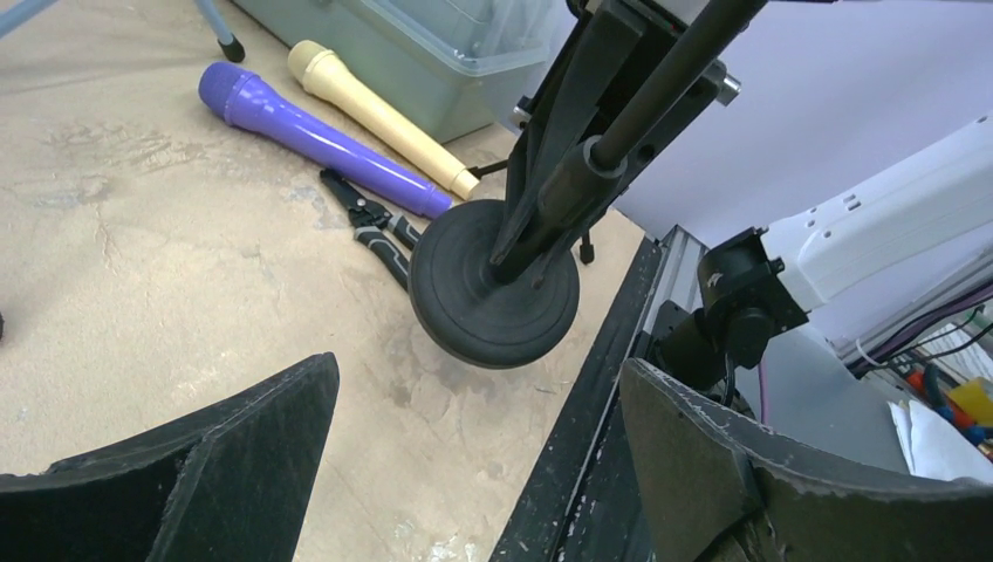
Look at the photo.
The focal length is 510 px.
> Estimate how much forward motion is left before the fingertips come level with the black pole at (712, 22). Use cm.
Something like 5.5 cm.
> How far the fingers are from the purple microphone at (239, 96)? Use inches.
About 15.4 in straight-line.
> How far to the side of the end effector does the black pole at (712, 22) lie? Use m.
Roughly 0.061 m to the right for the black pole at (712, 22).
